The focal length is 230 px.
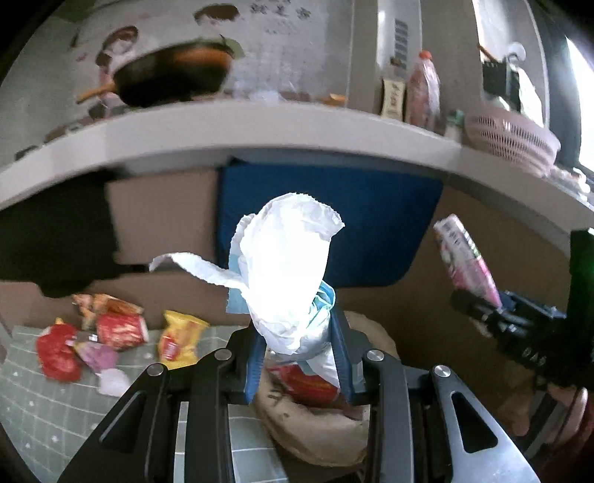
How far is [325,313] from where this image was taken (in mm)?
112

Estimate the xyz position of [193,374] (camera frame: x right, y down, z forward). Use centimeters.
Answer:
(-3.5, 4.3, 6.4)

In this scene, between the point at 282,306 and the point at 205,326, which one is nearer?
the point at 282,306

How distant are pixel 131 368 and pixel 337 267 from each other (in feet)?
1.301

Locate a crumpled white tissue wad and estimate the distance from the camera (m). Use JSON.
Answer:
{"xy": [288, 275], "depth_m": 0.099}

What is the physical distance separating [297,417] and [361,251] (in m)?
0.271

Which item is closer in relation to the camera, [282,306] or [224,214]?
[282,306]

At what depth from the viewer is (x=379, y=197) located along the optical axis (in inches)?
12.79

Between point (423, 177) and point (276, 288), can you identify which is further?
point (423, 177)

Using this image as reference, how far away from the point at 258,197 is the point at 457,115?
558 millimetres

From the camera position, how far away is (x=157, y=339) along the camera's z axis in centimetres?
33.5

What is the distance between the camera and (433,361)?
1.362ft

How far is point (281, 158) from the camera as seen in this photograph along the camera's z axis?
10.88 inches

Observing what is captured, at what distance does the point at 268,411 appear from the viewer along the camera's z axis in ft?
0.793

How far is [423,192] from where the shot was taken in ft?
1.118

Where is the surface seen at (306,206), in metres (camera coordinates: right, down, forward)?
(0.005, -0.019, 0.100)

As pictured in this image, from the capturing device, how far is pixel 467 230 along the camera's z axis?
1.112ft

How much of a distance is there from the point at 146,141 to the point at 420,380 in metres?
0.303
